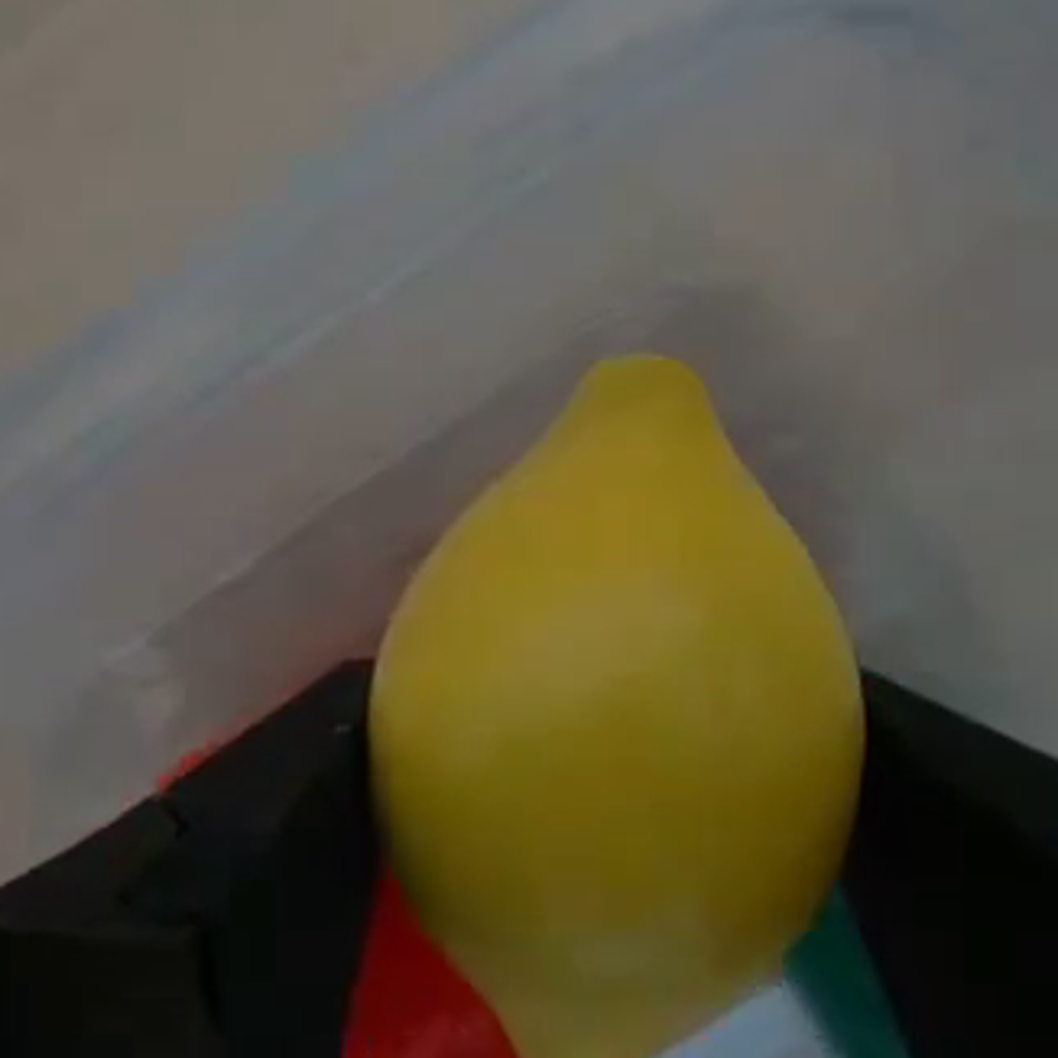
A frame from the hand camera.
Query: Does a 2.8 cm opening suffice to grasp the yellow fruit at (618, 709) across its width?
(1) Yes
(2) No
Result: 2
